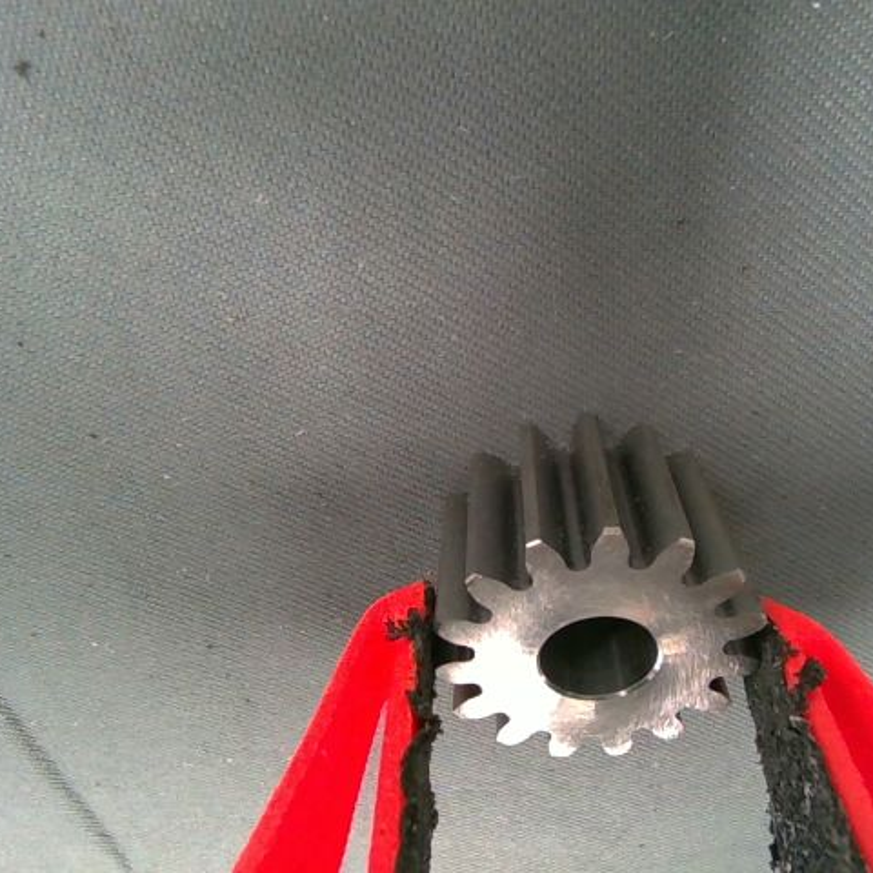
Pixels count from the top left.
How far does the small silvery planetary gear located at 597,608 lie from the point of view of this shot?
roughly 8.0 centimetres
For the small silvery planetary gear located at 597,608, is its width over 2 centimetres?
yep
